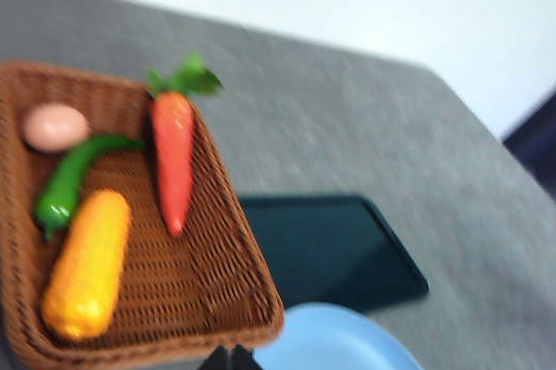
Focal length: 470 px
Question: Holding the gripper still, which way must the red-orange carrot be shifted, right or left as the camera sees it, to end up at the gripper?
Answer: right

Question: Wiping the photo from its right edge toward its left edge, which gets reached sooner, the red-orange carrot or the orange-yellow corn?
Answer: the red-orange carrot

